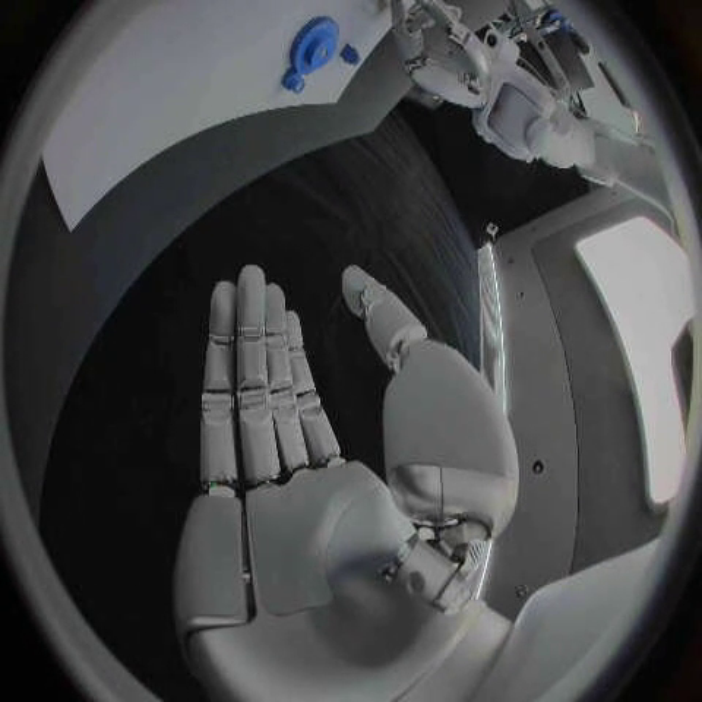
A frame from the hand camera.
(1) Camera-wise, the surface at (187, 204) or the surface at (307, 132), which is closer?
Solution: the surface at (187, 204)
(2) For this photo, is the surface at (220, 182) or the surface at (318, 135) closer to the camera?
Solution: the surface at (220, 182)
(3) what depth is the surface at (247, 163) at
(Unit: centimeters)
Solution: 22.2 cm
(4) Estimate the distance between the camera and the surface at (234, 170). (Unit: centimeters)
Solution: 21.0 cm
